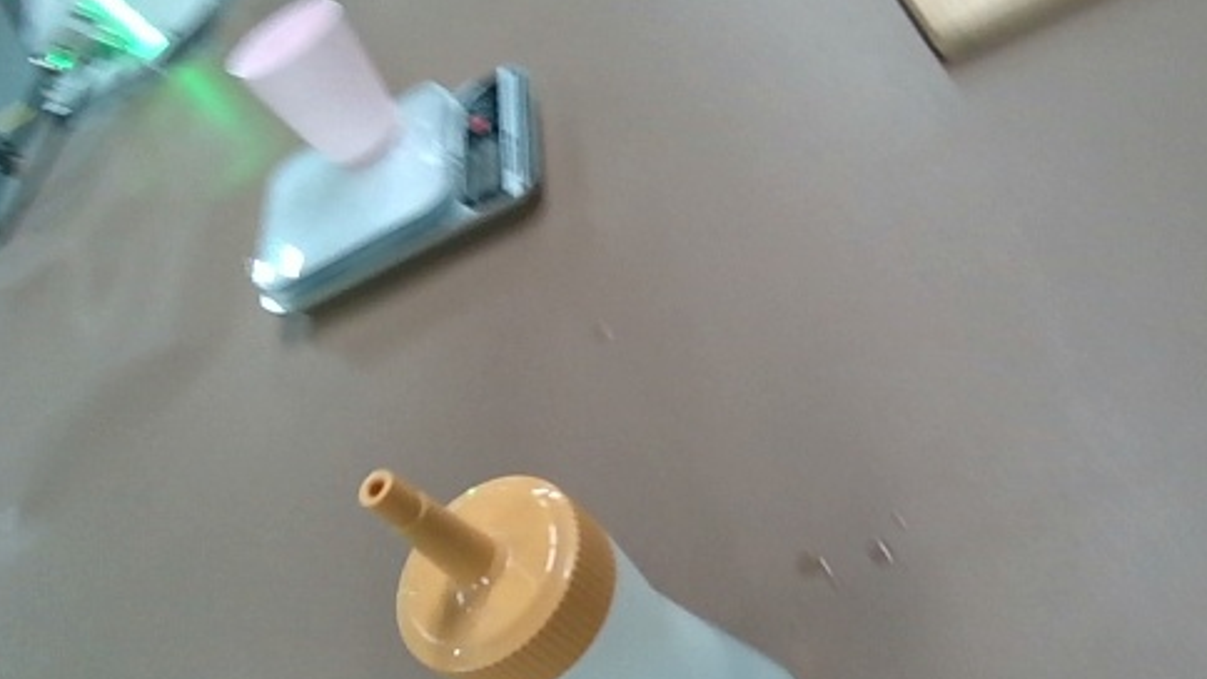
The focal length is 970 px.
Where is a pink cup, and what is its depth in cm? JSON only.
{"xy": [302, 61], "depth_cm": 58.7}
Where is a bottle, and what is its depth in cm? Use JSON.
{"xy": [519, 602], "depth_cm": 22.0}
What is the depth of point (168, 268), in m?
0.77
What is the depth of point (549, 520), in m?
0.23
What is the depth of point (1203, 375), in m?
0.36
